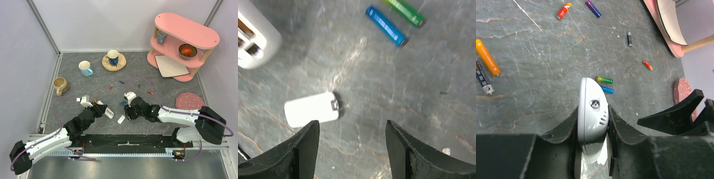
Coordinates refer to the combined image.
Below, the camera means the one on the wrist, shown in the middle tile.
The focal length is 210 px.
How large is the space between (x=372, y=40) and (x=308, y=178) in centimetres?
13.0

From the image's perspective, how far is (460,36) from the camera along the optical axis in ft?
0.569

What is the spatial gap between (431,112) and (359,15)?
11.0 centimetres

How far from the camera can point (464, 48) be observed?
6.81 inches

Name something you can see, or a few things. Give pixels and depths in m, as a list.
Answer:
- green battery [401,8]: 0.175 m
- blue battery [385,25]: 0.179 m
- white battery cover [311,109]: 0.203 m
- table [351,125]: 0.200 m

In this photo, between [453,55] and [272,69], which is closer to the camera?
[453,55]

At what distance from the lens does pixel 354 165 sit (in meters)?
0.201

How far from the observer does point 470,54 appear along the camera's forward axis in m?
0.172

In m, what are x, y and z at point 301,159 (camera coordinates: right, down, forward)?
(-0.026, 0.033, 0.094)

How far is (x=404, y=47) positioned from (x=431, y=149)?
0.371 ft

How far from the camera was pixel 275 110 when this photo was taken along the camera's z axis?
220 millimetres

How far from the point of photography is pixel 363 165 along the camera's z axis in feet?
0.653

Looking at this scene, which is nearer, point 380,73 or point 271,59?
point 380,73

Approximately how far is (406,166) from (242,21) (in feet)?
0.490

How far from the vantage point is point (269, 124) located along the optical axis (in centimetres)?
22.3

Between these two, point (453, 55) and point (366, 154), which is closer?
point (453, 55)

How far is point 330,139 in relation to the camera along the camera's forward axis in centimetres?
20.6

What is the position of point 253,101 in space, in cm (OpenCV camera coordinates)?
(-11.5, 1.4, 22.7)
